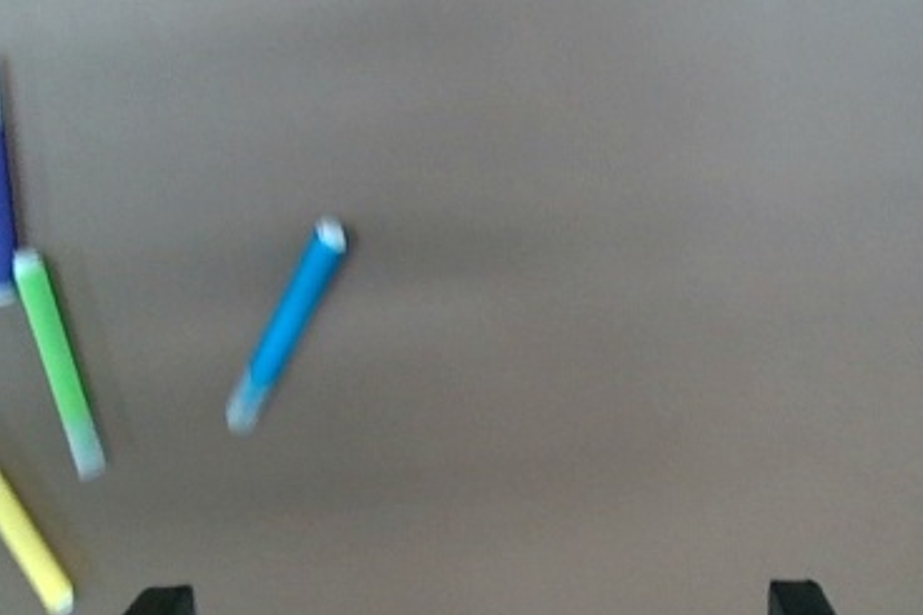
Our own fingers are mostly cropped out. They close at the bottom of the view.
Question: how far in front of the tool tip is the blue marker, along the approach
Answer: Approximately 35 centimeters.

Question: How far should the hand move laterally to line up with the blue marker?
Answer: Left by 13 centimeters.

